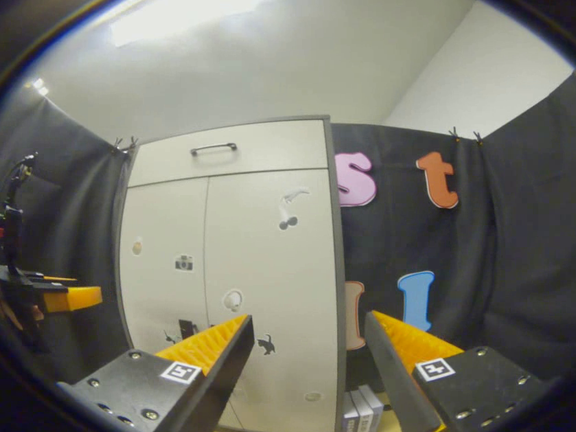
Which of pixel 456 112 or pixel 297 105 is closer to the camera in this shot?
pixel 456 112

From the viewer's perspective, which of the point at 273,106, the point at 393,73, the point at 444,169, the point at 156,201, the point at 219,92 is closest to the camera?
the point at 156,201

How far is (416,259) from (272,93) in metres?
1.75

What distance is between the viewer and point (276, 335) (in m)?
0.36

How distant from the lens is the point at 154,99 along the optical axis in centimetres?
144.6

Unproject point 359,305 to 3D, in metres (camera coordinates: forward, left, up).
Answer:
(0.653, -0.235, -0.342)

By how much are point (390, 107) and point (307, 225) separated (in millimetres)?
1951

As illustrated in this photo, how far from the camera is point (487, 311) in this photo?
562mm

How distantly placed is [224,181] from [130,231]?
290 millimetres

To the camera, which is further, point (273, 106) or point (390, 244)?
point (273, 106)

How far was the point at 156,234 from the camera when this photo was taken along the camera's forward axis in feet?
1.47

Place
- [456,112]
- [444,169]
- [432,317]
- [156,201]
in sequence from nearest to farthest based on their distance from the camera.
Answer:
1. [156,201]
2. [432,317]
3. [444,169]
4. [456,112]

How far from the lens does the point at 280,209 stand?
0.42m

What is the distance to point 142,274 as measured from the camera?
42.7cm

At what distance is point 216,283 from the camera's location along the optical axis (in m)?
0.39

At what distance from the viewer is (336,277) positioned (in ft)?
1.27

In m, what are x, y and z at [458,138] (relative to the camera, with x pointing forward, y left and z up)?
(0.752, -0.792, 0.434)

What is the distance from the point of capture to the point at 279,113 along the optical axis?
1865mm

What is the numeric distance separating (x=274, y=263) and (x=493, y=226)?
896 millimetres

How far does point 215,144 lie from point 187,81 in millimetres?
1499

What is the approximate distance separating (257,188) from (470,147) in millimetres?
999

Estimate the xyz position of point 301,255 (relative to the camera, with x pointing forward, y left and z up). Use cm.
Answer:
(39.8, -2.3, -8.1)

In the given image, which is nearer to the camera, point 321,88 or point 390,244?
point 390,244
